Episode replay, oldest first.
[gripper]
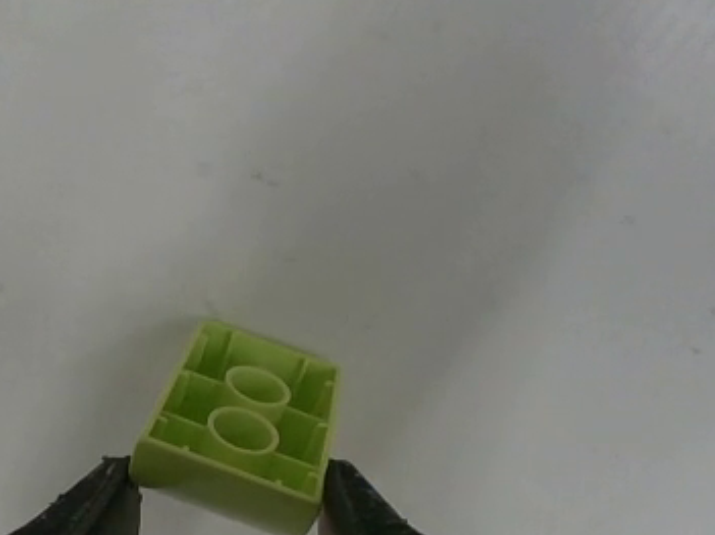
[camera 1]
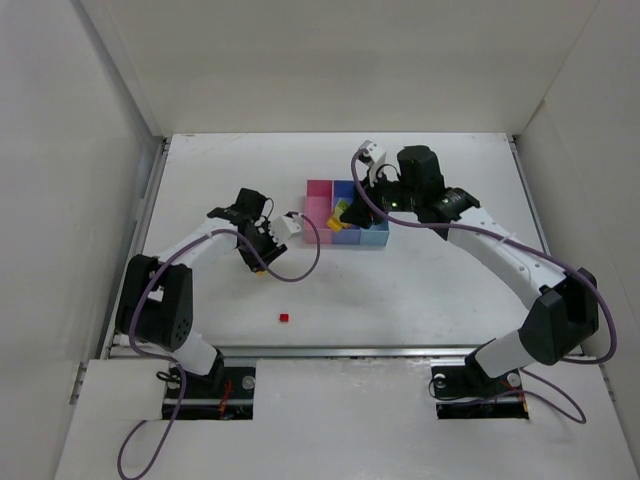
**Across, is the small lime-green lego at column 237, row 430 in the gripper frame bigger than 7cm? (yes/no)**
No.

